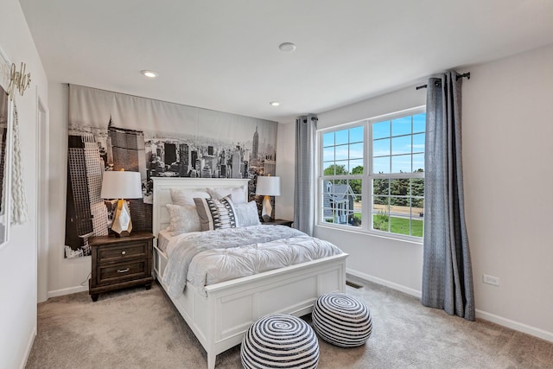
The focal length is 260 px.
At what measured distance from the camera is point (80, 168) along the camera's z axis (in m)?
3.10

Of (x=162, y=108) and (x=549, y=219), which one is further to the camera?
(x=162, y=108)

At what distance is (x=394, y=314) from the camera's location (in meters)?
2.61

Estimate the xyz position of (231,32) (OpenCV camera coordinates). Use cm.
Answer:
(-35, -116, 199)

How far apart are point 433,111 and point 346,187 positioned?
1.56m

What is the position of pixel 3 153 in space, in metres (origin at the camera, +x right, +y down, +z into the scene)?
(-1.41, -0.16, 1.34)

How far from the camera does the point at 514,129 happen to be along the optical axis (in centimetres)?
235

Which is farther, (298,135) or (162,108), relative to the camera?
(298,135)

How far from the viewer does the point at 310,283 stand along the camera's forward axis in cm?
249

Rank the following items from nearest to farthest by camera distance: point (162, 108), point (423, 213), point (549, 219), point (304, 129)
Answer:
point (549, 219), point (423, 213), point (162, 108), point (304, 129)

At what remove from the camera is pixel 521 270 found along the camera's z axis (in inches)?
91.1

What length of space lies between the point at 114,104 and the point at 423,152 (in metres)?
3.87

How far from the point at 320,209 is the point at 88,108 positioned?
349 cm

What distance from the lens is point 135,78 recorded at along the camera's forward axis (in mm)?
2854

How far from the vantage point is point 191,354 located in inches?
77.6

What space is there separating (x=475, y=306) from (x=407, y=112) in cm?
222

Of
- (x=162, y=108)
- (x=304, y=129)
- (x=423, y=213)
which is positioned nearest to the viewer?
(x=423, y=213)

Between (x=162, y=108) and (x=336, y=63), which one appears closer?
(x=336, y=63)

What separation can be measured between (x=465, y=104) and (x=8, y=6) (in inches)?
143

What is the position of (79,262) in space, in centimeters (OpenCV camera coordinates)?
(-237, 94, 314)

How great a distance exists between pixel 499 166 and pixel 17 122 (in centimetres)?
377

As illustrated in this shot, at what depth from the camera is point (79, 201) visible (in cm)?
309

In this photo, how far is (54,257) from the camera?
3.01 meters
